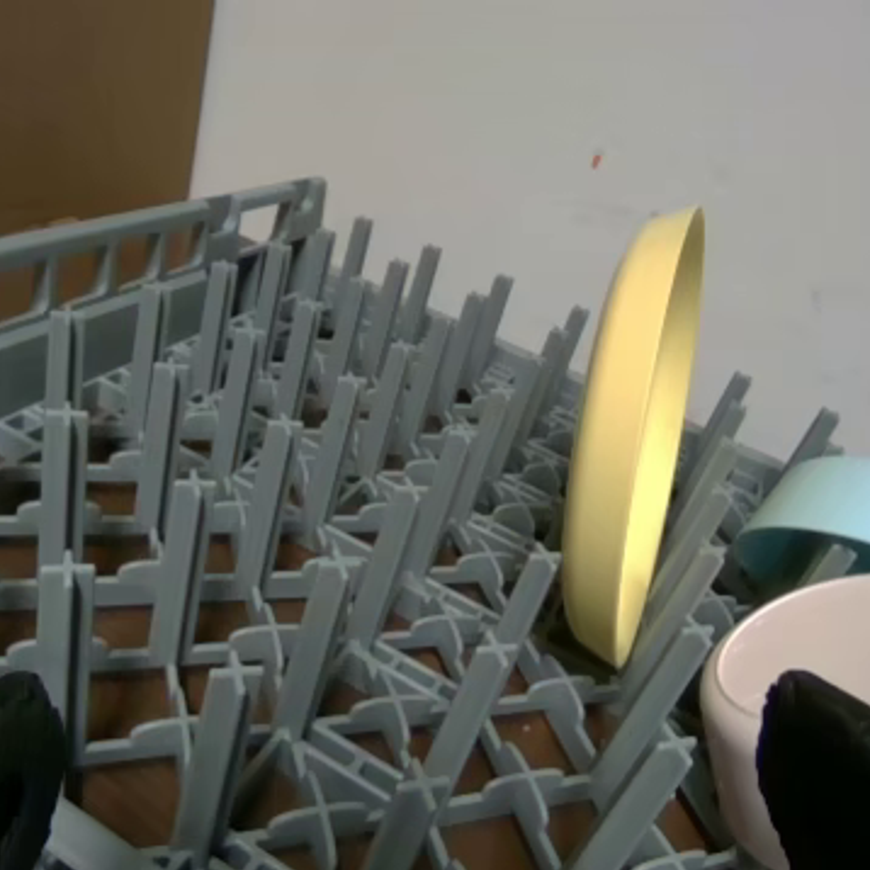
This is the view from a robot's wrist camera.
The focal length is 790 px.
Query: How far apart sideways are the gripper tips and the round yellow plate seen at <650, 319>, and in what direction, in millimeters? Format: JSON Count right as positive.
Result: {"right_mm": 78}
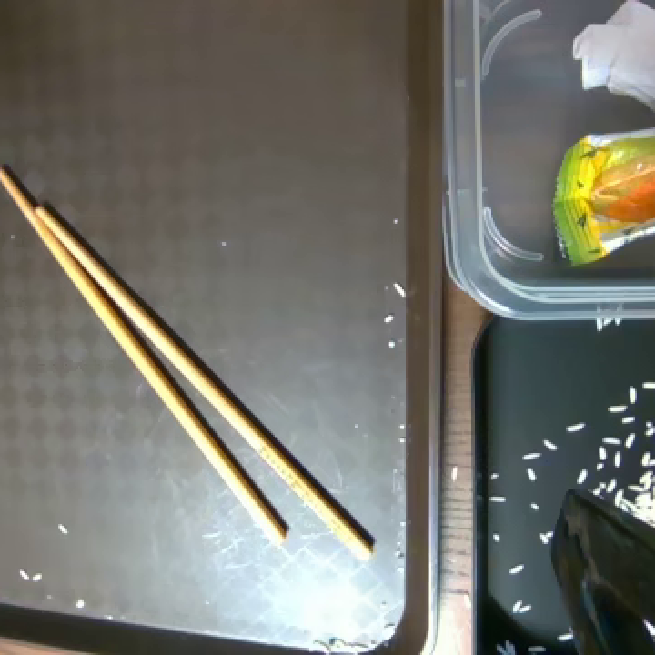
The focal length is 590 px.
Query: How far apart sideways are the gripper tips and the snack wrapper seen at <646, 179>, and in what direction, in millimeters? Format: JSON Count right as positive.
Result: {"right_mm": 145}
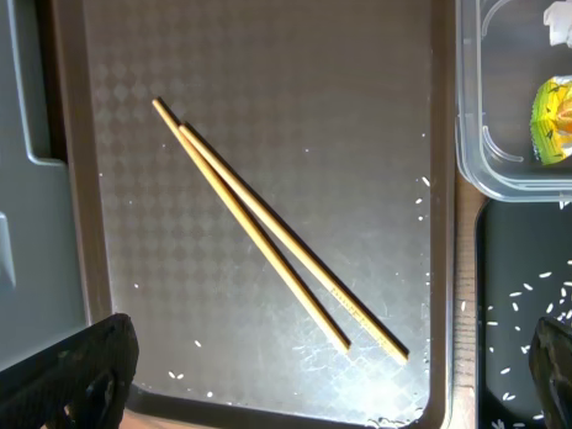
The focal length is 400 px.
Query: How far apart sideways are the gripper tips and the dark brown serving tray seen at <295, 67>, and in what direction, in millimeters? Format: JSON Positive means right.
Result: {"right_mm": -25}
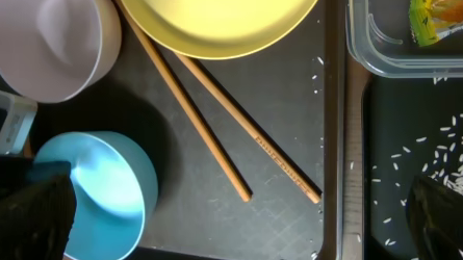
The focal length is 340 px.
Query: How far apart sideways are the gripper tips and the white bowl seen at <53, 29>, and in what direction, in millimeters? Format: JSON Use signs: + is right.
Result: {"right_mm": -180}
